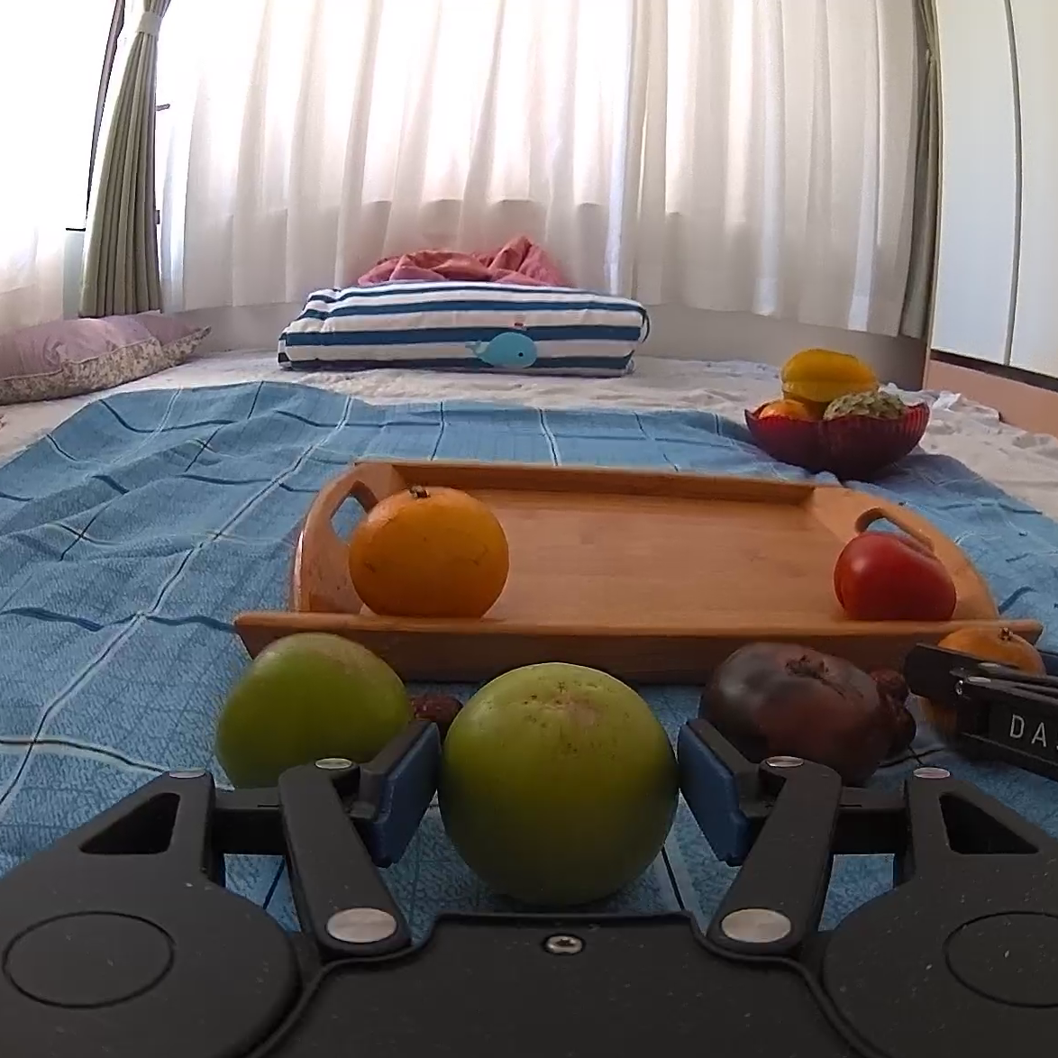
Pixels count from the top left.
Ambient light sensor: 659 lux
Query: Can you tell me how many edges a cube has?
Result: Twelve edges
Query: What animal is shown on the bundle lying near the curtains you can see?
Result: The bundle has a blue whale on it.
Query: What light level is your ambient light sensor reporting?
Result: My ambient light sensor is reporting 659 lux.
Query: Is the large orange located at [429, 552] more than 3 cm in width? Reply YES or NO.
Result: YES
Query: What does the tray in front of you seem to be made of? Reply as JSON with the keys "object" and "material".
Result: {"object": "tray", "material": "wood"}
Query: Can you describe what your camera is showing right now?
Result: My gripper is around a round green fruit on a blue cloth, with other fruit, a tray and a red bowl of fruit beyond it, and white curtains in the background.
